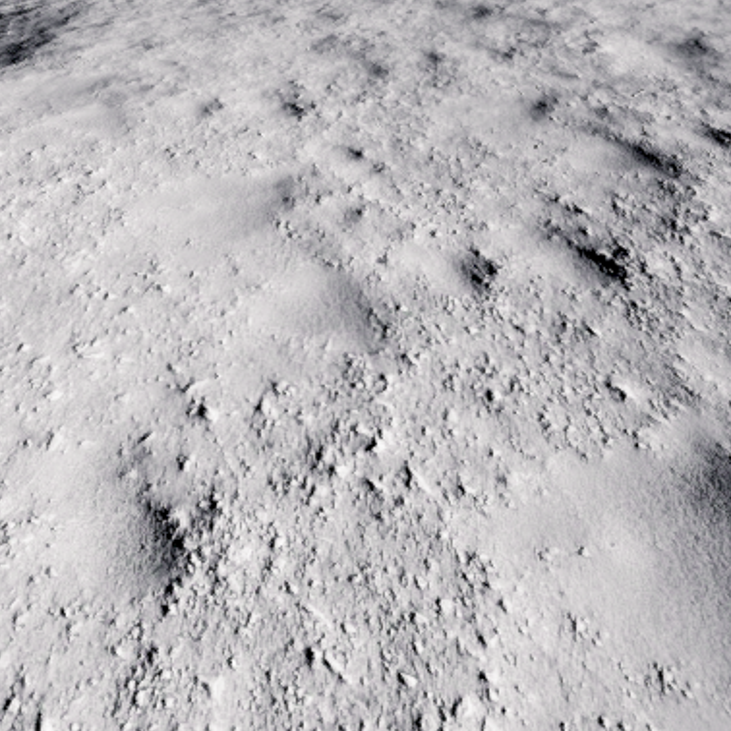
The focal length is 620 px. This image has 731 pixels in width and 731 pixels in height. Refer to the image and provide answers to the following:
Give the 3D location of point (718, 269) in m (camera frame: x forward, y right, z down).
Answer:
(5.43, 2.81, -0.83)

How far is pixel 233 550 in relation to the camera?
3.34 metres

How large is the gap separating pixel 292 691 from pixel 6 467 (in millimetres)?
2038

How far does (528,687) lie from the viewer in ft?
10.2

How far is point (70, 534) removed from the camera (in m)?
3.28

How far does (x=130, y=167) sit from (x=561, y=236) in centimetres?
426

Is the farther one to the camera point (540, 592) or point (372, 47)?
point (372, 47)

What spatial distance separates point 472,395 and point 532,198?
112 inches

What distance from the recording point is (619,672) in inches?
127

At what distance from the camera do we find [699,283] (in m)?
5.29

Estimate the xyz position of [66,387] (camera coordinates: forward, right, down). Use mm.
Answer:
(3944, -2000, 143)

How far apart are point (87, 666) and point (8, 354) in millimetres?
2236

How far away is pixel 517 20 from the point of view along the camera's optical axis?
37.2ft

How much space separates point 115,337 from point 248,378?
1065 mm

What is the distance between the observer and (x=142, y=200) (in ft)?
18.2

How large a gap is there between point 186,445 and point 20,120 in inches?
206

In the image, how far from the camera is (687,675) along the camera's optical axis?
3.25 m

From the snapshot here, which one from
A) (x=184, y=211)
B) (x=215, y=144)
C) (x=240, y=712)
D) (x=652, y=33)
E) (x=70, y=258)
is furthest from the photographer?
(x=652, y=33)

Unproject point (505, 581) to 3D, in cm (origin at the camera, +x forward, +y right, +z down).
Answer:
(342, 67, 105)

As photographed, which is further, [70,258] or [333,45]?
[333,45]

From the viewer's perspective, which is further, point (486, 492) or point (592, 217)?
point (592, 217)

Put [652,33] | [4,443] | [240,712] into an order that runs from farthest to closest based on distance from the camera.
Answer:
[652,33], [4,443], [240,712]

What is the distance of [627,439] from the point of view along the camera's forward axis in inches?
163
